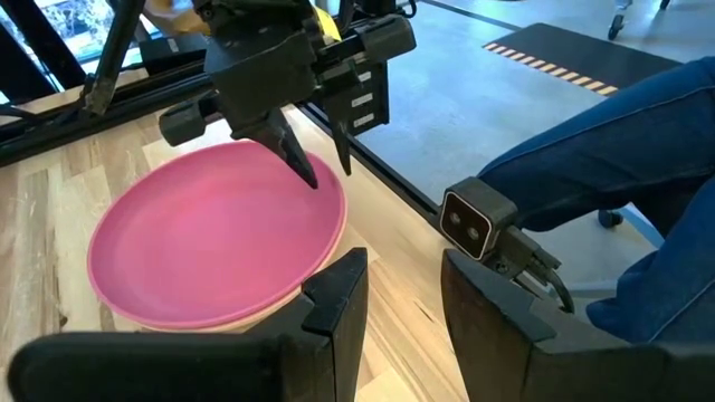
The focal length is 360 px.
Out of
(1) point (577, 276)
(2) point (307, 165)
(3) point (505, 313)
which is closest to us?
(3) point (505, 313)

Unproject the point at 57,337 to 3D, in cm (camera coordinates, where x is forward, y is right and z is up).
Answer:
(3.5, -3.0, -1.3)

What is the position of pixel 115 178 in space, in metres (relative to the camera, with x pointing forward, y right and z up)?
(0.401, -0.274, 0.029)

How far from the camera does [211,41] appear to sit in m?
0.20

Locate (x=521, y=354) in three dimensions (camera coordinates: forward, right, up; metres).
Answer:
(0.061, 0.027, -0.025)

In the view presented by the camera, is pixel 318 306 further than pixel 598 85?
No

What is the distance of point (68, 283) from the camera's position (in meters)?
0.30

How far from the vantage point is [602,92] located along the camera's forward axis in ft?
5.20

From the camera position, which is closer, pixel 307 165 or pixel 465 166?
pixel 307 165

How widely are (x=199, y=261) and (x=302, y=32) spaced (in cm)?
21.0

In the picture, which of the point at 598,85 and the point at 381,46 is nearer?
the point at 381,46

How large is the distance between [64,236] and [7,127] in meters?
0.24

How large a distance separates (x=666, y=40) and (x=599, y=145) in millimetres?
1876

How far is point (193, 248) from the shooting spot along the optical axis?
310 mm

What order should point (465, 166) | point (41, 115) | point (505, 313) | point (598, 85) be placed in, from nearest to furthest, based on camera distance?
point (505, 313) < point (41, 115) < point (465, 166) < point (598, 85)

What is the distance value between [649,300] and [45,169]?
768mm

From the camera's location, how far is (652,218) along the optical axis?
60.6cm

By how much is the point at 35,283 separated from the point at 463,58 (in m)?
2.02

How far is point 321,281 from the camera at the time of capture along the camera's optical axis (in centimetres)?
8.1

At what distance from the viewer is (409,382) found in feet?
0.73

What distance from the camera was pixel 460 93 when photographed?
5.536ft

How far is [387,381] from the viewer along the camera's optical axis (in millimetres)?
224

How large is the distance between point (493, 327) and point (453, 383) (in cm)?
17.3
